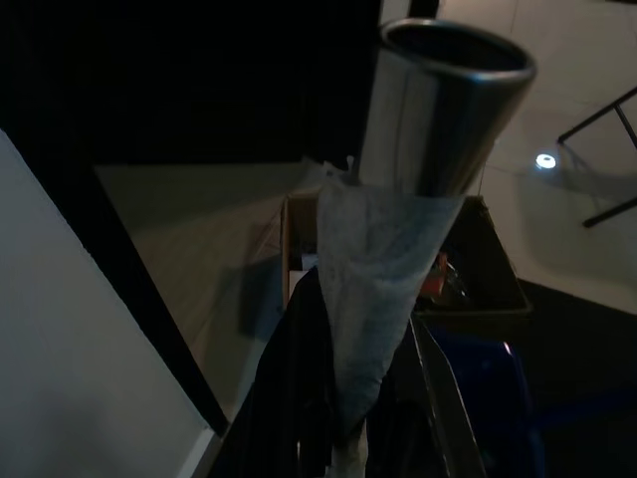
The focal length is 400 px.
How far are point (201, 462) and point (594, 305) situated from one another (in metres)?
0.80

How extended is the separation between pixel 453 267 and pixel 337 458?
79.1 cm

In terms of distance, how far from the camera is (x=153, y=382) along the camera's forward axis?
1.339 ft

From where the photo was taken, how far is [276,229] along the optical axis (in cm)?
91.1

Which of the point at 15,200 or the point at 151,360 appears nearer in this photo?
the point at 15,200

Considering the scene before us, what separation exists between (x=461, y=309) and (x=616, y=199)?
588 mm

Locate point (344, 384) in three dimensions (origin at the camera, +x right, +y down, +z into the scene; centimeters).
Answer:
(0.4, 2.3, 6.6)

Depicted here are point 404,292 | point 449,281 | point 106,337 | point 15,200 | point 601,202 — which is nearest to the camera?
point 404,292

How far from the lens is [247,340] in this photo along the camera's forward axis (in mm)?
772

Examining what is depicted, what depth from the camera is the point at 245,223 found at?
91.5 cm

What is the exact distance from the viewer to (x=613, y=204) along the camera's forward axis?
0.99 meters

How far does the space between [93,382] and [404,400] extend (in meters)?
0.33

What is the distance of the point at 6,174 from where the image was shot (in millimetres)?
203

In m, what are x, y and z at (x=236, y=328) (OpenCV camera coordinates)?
(-0.164, 0.167, 0.783)

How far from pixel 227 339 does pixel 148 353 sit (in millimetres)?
398

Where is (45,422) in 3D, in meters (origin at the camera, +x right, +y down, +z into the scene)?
(-0.194, 0.127, 0.281)

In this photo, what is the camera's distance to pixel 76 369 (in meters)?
0.29

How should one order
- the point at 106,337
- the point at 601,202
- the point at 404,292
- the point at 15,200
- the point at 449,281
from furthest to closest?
the point at 601,202 > the point at 449,281 > the point at 106,337 > the point at 15,200 > the point at 404,292

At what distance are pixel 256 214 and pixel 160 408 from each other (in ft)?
1.80

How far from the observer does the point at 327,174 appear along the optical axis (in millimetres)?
65

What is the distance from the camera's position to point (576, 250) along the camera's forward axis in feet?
2.98

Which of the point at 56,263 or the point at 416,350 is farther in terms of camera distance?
the point at 56,263
